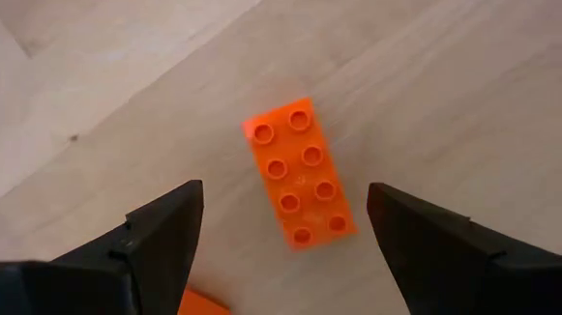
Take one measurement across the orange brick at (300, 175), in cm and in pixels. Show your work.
Real span ≈ 3.2 cm
Edges: (265, 188), (333, 164)
Span in pixels = √((333 - 265)² + (188 - 164)²) = 72 px
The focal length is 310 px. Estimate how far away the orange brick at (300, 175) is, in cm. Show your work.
Depth = focal length × real span / span in pixels = 310 × 3.2 / 72 = 13.8 cm
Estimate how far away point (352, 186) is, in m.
0.158
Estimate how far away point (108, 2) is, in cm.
15.2
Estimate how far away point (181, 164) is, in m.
0.161
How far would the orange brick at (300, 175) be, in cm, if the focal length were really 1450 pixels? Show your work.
Depth = focal length × real span / span in pixels = 1450 × 3.2 / 72 = 64.4 cm
